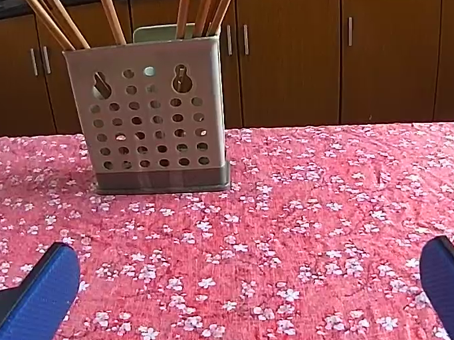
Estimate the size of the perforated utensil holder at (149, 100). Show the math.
Physical size ≈ 15.8 cm
Opposite edges: (139, 28), (153, 192)
Size in pixels = √((153 - 139)² + (192 - 28)²) = 165 px
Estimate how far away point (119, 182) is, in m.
0.378
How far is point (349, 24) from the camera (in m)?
1.468
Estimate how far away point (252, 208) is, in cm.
35.4
